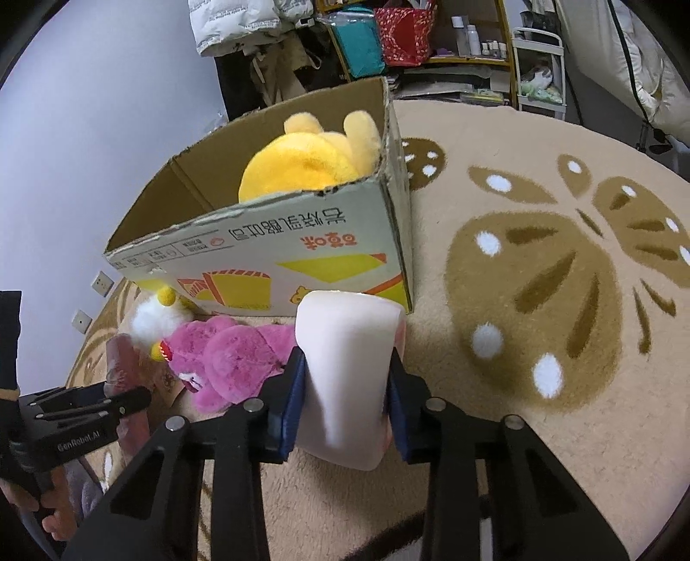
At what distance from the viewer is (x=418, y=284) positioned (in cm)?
18.2

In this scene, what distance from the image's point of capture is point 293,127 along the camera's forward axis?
11.3 cm

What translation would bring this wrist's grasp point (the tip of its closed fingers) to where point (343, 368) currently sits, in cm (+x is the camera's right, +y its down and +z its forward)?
(-0.1, -0.2, -2.2)

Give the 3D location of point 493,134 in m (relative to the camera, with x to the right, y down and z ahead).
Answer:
(0.197, -0.200, 0.269)

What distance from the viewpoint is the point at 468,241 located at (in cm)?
18.8

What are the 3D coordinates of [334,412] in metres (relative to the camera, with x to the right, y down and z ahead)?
(-0.004, 0.052, 0.101)

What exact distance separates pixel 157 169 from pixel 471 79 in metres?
1.390

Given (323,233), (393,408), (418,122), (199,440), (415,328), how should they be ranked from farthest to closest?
(418,122)
(415,328)
(323,233)
(393,408)
(199,440)

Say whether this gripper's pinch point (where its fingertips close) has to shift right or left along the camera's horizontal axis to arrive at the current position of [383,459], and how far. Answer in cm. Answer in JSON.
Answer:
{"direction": "right", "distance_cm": 2.1}

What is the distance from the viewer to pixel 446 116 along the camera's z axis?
327mm

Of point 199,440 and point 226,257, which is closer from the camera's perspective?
point 199,440

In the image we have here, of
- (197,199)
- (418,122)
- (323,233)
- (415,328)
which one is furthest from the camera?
(418,122)

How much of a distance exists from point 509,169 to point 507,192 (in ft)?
0.147

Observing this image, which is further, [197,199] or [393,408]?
[197,199]

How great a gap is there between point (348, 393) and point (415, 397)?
3.1 centimetres

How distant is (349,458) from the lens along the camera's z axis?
9.7 cm

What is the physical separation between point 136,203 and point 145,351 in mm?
145

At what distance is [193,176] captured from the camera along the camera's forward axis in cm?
25.7

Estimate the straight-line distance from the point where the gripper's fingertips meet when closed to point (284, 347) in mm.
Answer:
52

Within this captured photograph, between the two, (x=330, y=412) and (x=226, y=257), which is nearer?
(x=330, y=412)

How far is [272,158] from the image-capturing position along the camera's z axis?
11.2cm

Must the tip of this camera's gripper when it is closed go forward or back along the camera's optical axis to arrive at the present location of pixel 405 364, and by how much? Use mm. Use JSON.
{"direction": "forward", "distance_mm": 27}

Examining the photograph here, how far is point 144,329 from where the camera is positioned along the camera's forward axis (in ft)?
0.582

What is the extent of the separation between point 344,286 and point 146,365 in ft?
0.653

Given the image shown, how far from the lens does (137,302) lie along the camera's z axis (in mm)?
289

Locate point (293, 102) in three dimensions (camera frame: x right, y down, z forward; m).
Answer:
(-0.042, -0.154, 0.182)

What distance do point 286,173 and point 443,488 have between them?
0.418ft
